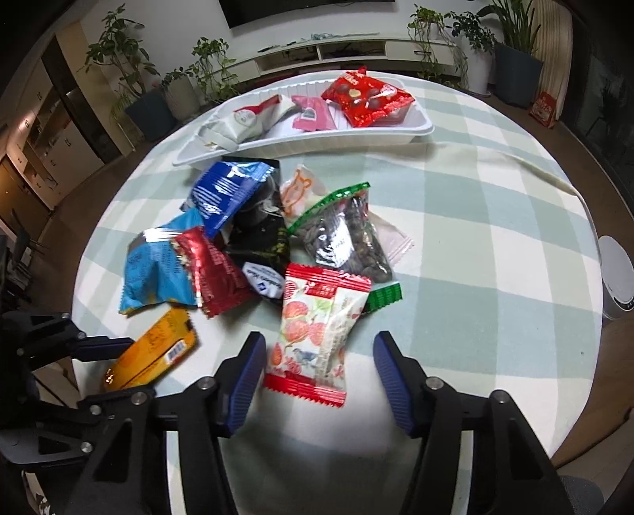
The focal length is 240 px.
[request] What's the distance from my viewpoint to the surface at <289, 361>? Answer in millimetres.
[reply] 118
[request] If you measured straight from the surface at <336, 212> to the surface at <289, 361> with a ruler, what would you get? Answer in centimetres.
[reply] 8.9
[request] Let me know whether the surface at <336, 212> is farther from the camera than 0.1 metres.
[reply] Yes.
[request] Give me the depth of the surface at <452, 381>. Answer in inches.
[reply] 4.2
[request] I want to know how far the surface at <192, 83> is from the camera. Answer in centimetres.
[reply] 143.4
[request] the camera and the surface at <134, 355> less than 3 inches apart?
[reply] No.
